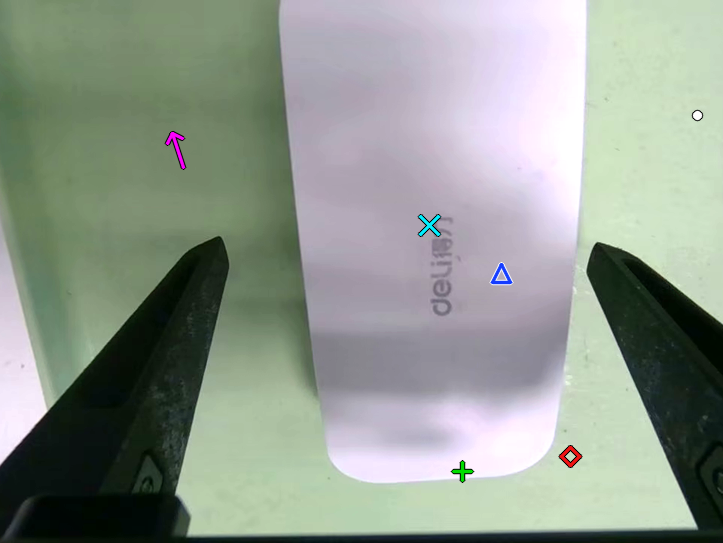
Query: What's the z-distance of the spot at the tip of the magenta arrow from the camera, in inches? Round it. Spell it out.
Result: Five inches.
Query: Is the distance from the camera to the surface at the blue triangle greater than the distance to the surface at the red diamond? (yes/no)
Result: No.
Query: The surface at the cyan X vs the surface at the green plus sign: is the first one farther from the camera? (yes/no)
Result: No.
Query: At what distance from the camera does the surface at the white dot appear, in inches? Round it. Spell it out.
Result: Five inches.
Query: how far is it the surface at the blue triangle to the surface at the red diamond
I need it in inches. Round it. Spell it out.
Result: Four inches.
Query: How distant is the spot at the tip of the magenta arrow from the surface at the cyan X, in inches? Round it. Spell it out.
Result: Three inches.
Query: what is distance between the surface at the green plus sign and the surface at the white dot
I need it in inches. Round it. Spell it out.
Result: Four inches.
